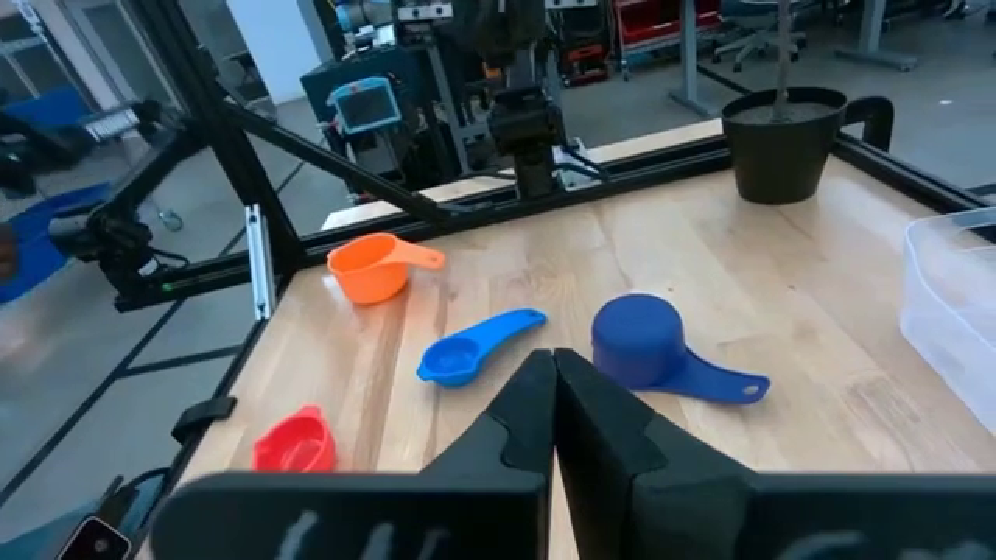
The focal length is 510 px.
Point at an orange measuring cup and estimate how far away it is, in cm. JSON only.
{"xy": [368, 263], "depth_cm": 58.3}
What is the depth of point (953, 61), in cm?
268.6
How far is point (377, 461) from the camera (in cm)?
38.2
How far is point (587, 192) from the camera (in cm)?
64.0
